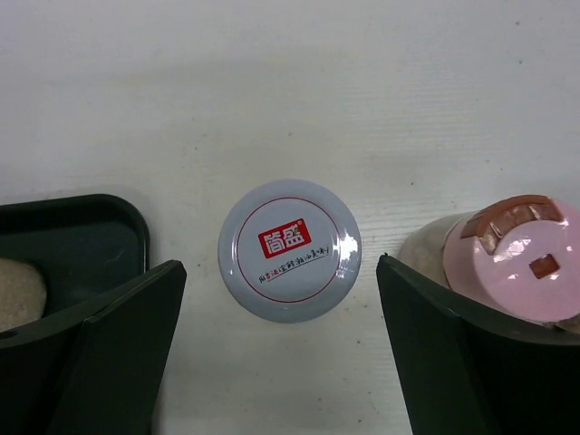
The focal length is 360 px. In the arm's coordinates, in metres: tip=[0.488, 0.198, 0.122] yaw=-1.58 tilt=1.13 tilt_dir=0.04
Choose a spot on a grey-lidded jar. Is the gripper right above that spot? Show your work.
Grey-lidded jar: pixel (289, 250)
Where the gripper would land: (279, 266)
Offset right in the picture: about 0.005 m
Offset up in the picture: about 0.007 m
Picture right, in the arm's axes = (cos(yaw), sin(yaw)) = (cos(-1.58), sin(-1.58)) = (-0.009, -1.000)
Picture up, in the arm's axes = (-sin(yaw), cos(yaw)) = (1.000, -0.009)
Move = offset right * picture right + offset up * picture up = 0.005 * (-0.009, -1.000) + 0.007 * (1.000, -0.009) = (0.007, -0.005) m
Goal = tip + move = (0.488, 0.198) + (0.007, -0.005) = (0.495, 0.193) m
Length of the move = sqrt(0.007^2 + (-0.005)^2) = 0.009 m
Lined up (within 0.02 m)? 0.009 < 0.02, so yes
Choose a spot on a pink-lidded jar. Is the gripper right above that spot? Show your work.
Pink-lidded jar: pixel (521, 263)
Where the gripper would land: (279, 266)
Offset right in the picture: about 0.090 m
Offset up in the picture: about -0.003 m
Picture right, in the arm's axes = (cos(yaw), sin(yaw)) = (cos(-1.58), sin(-1.58)) = (-0.009, -1.000)
Picture up, in the arm's axes = (-sin(yaw), cos(yaw)) = (1.000, -0.009)
Move = offset right * picture right + offset up * picture up = 0.090 * (-0.009, -1.000) + (-0.003) * (1.000, -0.009) = (-0.004, -0.090) m
Goal = tip + move = (0.488, 0.198) + (-0.004, -0.090) = (0.484, 0.108) m
Length of the move = sqrt((-0.004)^2 + (-0.090)^2) = 0.090 m
Lined up (within 0.02 m)? 0.090 >= 0.02, so no
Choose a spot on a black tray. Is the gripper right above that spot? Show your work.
Black tray: pixel (82, 227)
Where the gripper would land: (279, 266)
Offset right in the picture: about -0.160 m
Offset up in the picture: about 0.046 m
Picture right, in the arm's axes = (cos(yaw), sin(yaw)) = (cos(-1.58), sin(-1.58)) = (-0.009, -1.000)
Picture up, in the arm's axes = (-sin(yaw), cos(yaw)) = (1.000, -0.009)
Move = offset right * picture right + offset up * picture up = -0.160 * (-0.009, -1.000) + 0.046 * (1.000, -0.009) = (0.047, 0.160) m
Goal = tip + move = (0.488, 0.198) + (0.047, 0.160) = (0.535, 0.358) m
Length of the move = sqrt(0.047^2 + 0.160^2) = 0.167 m
Lined up (within 0.02 m)? 0.167 >= 0.02, so no
